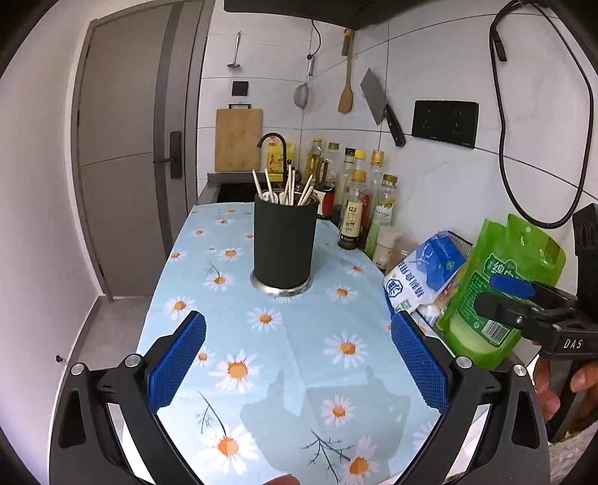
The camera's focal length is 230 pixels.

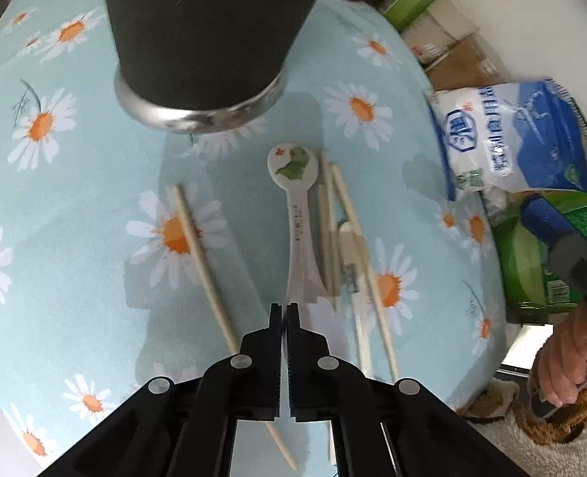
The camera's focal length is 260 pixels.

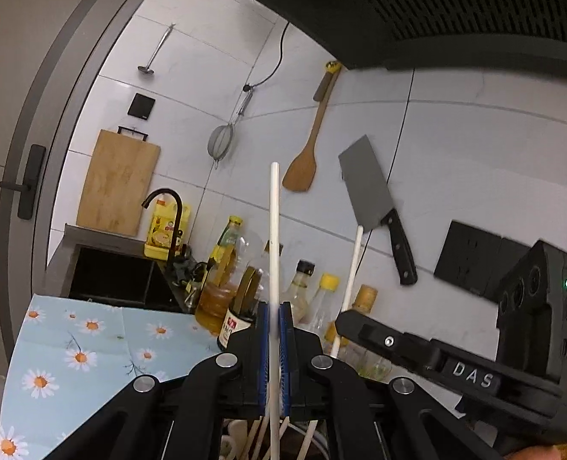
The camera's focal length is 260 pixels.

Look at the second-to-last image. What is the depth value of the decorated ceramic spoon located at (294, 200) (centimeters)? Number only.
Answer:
14.7
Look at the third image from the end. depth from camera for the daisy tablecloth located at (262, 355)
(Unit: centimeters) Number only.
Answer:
28.7
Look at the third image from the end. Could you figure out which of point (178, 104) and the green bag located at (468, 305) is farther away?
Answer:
point (178, 104)
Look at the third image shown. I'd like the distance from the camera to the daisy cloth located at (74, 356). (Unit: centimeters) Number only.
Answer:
29.1
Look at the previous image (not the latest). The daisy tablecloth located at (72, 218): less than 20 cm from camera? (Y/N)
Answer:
Y
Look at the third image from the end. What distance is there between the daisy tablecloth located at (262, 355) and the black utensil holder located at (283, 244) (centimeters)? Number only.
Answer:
17.3
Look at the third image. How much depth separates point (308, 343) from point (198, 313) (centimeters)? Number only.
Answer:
51.8
